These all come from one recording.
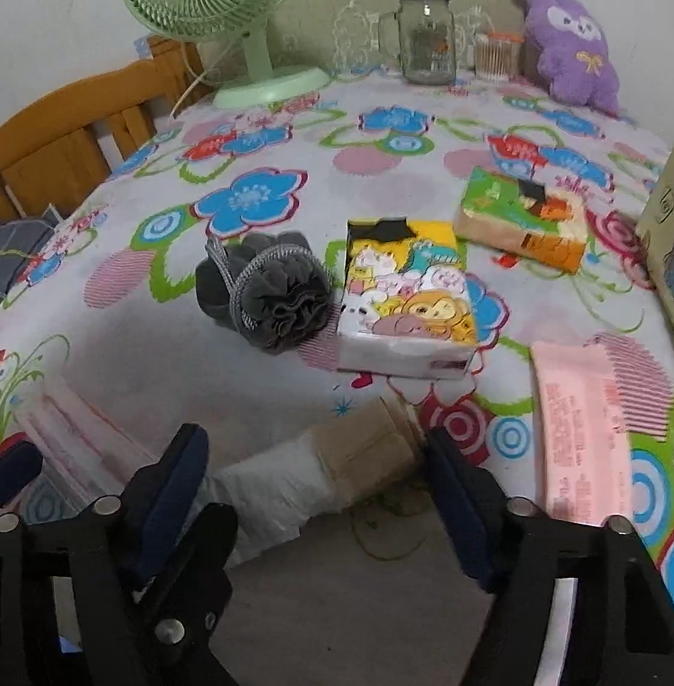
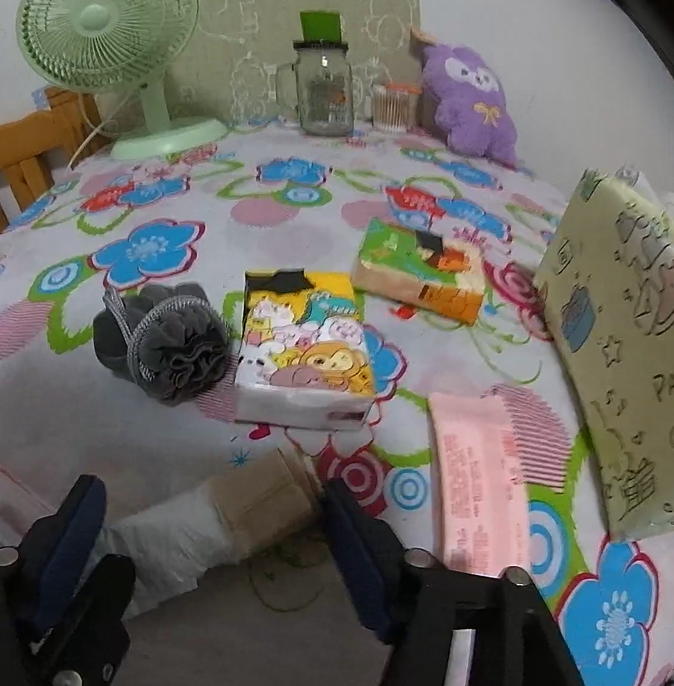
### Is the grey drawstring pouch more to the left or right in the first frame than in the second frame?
right

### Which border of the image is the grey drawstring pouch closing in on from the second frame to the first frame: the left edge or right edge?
right edge

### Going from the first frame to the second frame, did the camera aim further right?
yes

